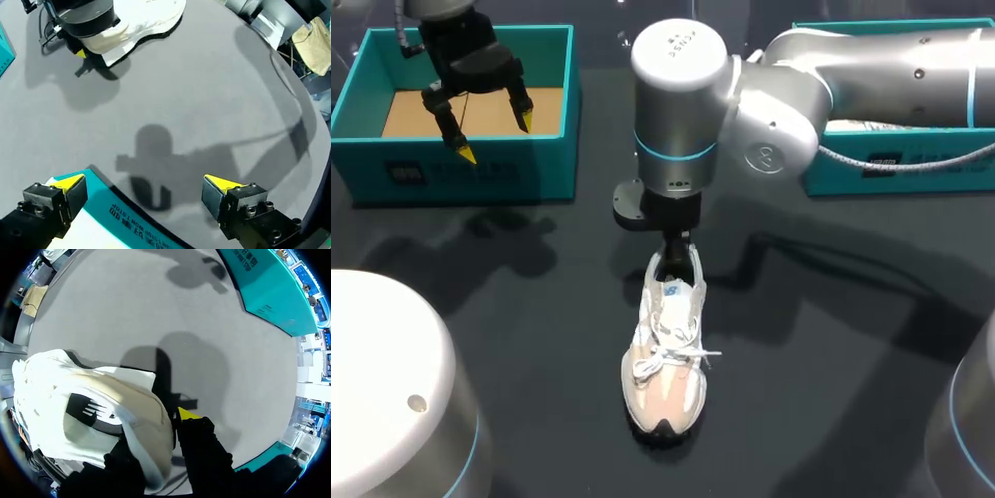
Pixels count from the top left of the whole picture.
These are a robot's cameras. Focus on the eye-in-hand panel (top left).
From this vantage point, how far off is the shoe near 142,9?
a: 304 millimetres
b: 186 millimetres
a

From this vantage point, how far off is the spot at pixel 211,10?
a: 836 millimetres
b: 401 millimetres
b

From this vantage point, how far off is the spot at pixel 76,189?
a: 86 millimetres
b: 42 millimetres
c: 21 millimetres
a

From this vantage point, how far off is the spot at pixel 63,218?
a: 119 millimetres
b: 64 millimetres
b

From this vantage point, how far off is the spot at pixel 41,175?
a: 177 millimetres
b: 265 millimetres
b

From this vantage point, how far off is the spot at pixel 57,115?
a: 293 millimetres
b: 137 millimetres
a

